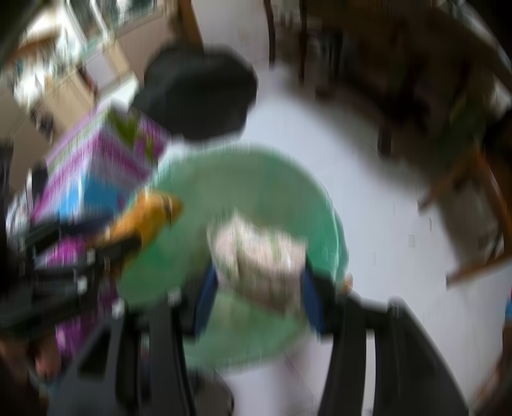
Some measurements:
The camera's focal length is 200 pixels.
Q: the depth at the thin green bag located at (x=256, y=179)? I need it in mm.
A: 247
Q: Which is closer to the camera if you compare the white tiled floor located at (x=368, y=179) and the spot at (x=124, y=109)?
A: spot at (x=124, y=109)
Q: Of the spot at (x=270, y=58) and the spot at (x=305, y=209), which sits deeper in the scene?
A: spot at (x=270, y=58)
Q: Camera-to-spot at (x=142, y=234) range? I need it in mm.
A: 144
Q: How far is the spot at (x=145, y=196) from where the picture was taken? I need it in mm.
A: 168
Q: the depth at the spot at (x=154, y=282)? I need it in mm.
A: 216
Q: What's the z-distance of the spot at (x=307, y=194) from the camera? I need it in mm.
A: 200
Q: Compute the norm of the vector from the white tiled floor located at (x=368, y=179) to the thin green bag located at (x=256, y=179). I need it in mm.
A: 694
